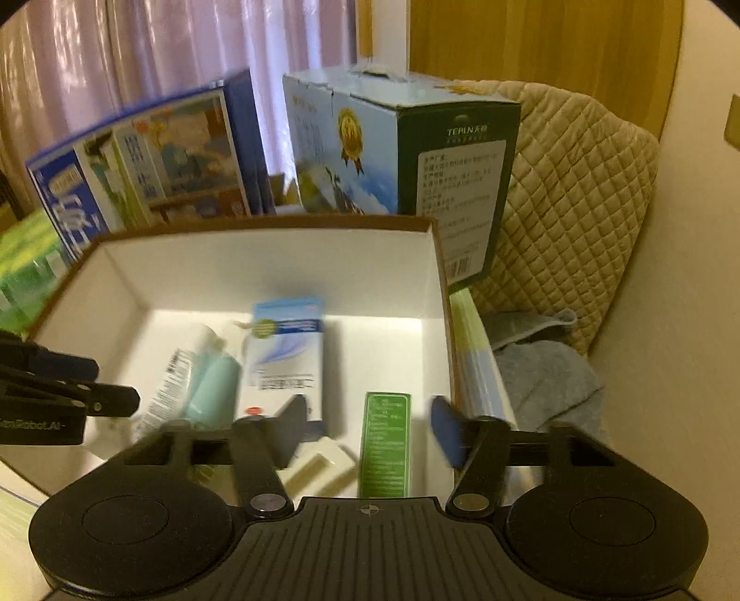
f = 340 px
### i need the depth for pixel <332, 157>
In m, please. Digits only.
0.314

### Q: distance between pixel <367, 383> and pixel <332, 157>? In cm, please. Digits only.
21.8

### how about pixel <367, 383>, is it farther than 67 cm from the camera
No

